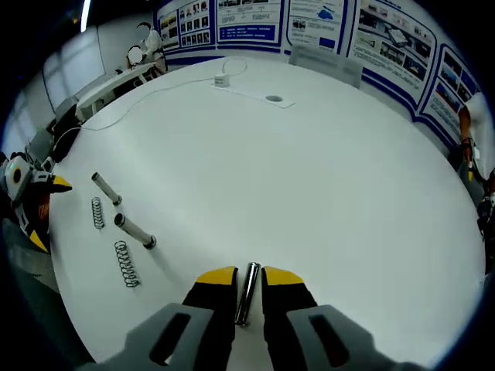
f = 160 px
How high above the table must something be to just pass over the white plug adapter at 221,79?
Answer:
Its top is 1.5 inches up.
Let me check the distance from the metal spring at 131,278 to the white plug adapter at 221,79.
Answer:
About 18.5 inches, straight-line.
